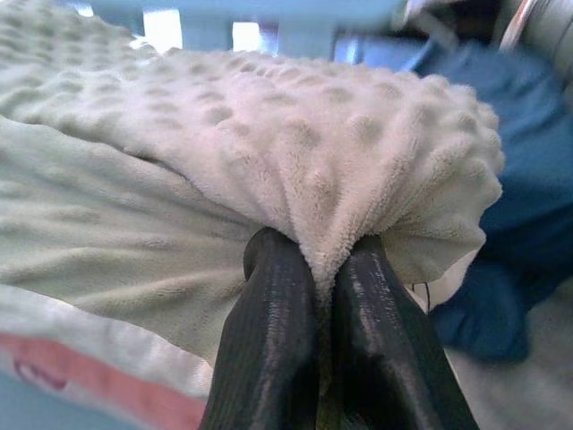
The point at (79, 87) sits 6in from the camera.
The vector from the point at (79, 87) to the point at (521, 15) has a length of 44in.
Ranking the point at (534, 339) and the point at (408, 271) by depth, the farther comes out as the point at (534, 339).
